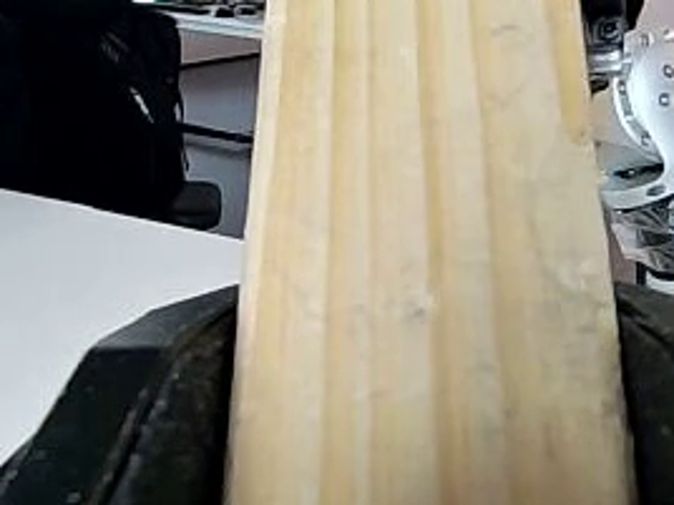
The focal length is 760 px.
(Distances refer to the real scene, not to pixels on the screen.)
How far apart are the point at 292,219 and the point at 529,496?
3.6 centimetres

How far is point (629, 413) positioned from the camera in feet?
0.228

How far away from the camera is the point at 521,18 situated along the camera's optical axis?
3.37 inches

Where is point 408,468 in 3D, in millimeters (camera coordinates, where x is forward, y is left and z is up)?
(67, -6, -19)

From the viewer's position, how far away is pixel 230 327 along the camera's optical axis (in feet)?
0.261

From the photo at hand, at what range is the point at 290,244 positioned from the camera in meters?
0.078

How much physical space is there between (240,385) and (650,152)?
0.283 meters

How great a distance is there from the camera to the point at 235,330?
0.261 feet

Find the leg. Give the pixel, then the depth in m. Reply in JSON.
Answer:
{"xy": [416, 104], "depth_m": 0.083}

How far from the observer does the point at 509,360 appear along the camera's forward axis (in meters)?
0.070

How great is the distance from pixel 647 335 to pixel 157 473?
45 mm

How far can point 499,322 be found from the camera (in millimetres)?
72

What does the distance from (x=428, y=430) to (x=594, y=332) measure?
18 mm

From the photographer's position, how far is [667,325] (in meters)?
0.070

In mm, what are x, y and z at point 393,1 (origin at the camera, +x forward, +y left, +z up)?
(89, -7, 30)
